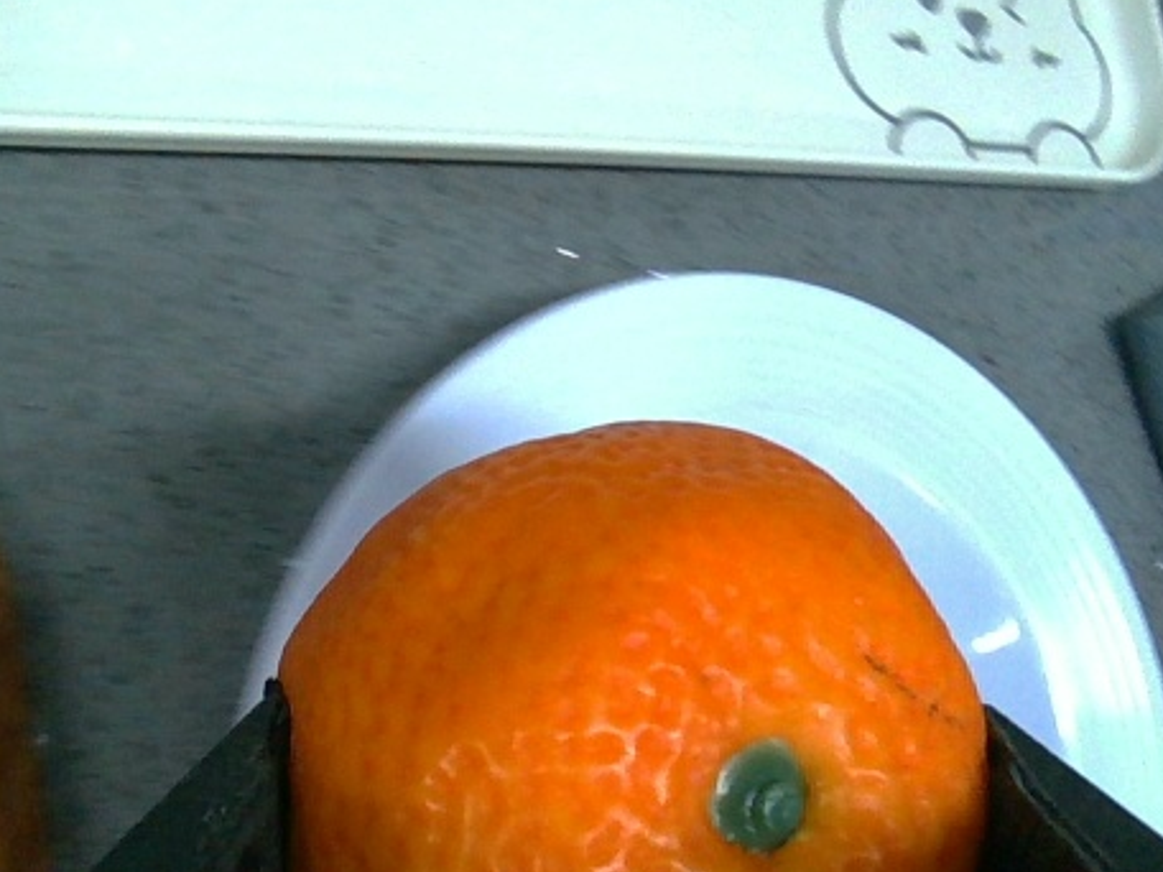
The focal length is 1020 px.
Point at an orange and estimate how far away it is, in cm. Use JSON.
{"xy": [631, 773], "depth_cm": 7.6}
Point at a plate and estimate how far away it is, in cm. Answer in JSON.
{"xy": [1064, 592], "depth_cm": 23.7}
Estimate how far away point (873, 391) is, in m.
0.222
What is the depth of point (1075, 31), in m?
0.324
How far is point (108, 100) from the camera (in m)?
0.187
